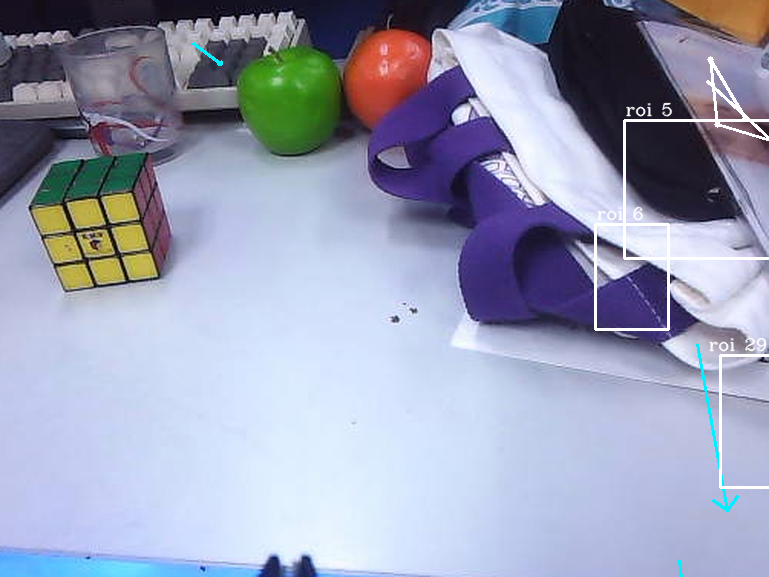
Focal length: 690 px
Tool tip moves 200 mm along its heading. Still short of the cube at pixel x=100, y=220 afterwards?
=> Yep.
